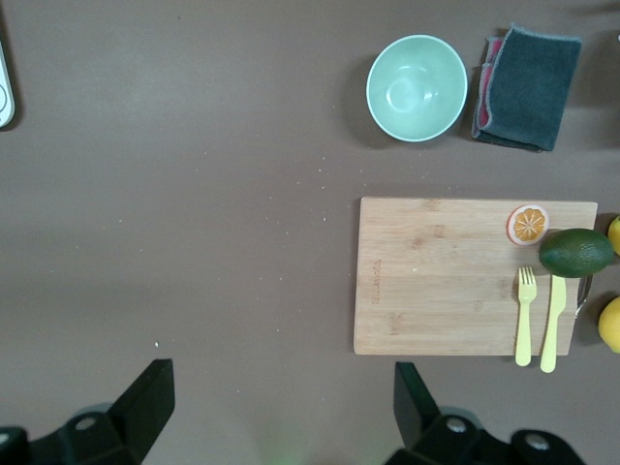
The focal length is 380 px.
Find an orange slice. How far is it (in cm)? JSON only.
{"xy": [528, 222], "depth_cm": 51.2}
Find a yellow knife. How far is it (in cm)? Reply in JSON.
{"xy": [558, 285], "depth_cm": 53.6}
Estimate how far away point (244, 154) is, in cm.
51.0
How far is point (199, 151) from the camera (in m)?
0.508
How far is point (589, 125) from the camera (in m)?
0.502
